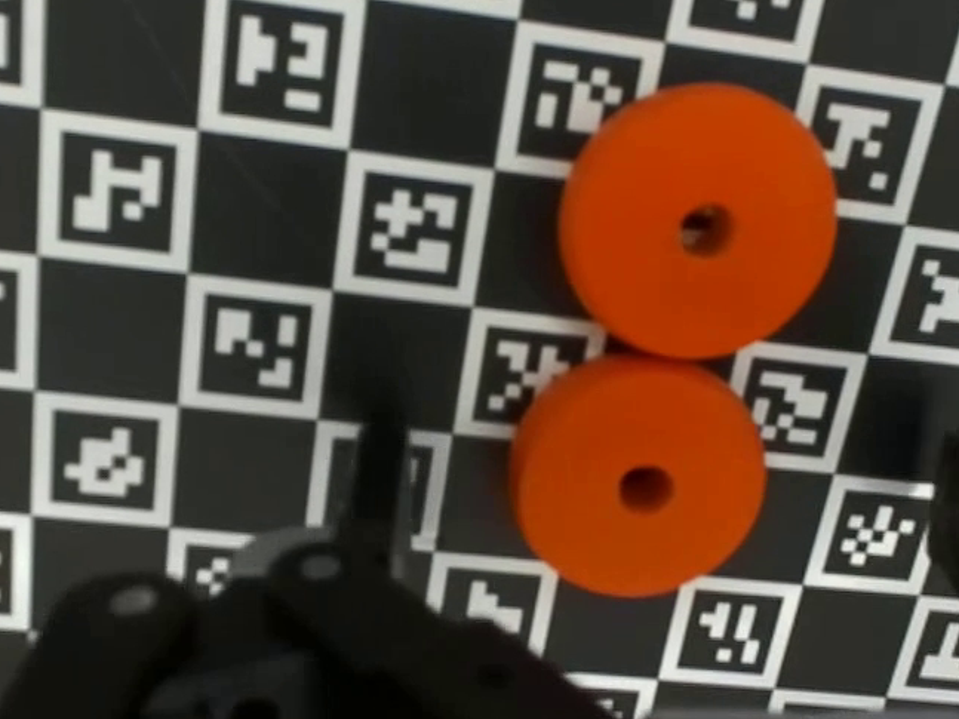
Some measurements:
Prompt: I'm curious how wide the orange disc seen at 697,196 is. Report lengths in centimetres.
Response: Just about 3.7 cm.

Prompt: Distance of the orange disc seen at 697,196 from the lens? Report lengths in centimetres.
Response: It's 14.2 cm away.

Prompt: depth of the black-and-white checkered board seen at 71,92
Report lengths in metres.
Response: 0.142 m or so.

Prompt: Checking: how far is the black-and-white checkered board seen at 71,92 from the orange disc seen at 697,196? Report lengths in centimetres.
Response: It's about 8.3 cm.

